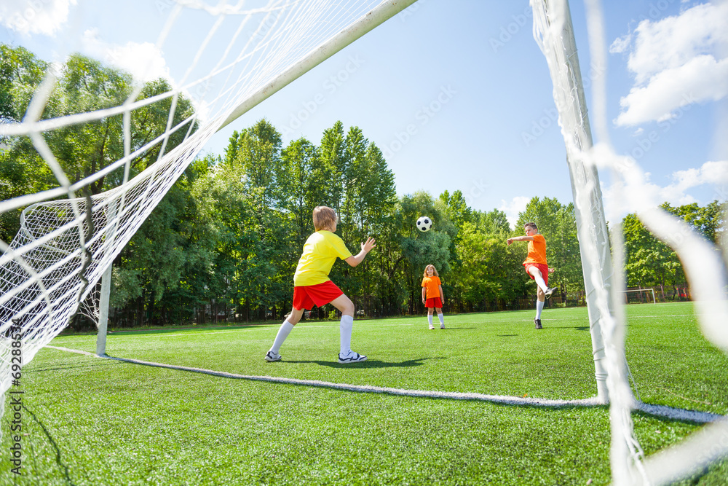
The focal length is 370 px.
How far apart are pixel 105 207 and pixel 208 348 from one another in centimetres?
333

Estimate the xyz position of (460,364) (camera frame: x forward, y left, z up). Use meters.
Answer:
(3.47, -0.92, -1.15)

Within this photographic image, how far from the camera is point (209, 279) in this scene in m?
25.5

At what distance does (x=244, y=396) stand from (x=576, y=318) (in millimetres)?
9570

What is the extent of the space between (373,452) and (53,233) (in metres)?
1.79

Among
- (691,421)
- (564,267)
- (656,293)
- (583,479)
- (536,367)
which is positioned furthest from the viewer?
(564,267)

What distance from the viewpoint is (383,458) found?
1569mm

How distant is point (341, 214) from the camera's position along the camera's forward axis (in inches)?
1266

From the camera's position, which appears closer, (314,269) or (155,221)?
(314,269)

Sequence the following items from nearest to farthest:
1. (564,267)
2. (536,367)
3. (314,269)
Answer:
1. (536,367)
2. (314,269)
3. (564,267)

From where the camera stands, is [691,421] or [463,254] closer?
[691,421]

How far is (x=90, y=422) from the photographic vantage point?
2.20 m

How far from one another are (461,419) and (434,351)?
8.47 feet

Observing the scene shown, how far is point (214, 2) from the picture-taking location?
2420 millimetres

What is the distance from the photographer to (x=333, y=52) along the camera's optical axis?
2.96 metres

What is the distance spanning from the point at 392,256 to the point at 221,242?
15084mm

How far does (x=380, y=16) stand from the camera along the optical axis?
109 inches

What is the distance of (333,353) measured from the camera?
4992mm

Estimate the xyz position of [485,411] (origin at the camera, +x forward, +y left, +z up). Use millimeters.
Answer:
(2057, -686, -946)

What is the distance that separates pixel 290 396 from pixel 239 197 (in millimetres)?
26824

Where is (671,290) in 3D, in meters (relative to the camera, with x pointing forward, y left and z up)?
(22.34, -18.80, -2.89)

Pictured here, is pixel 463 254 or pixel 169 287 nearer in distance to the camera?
pixel 169 287

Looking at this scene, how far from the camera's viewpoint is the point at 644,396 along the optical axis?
212 cm
